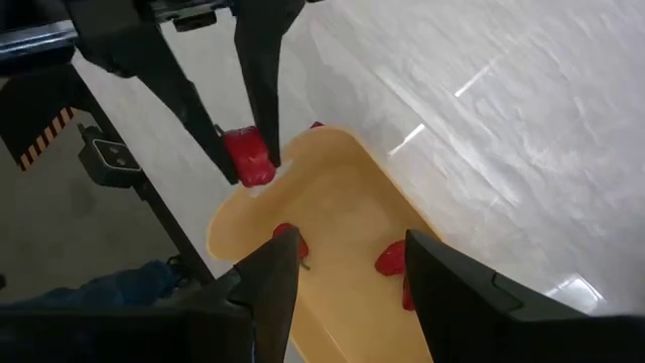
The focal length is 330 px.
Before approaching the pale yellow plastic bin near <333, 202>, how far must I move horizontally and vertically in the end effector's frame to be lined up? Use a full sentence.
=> The sideways and vertical offset from the gripper's axis to the pale yellow plastic bin near <333, 202> is 0.001 m left and 0.071 m down.
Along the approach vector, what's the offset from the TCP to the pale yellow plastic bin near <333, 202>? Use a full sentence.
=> The forward offset of the pale yellow plastic bin near <333, 202> from the gripper's fingertips along the tool axis is 0.192 m.
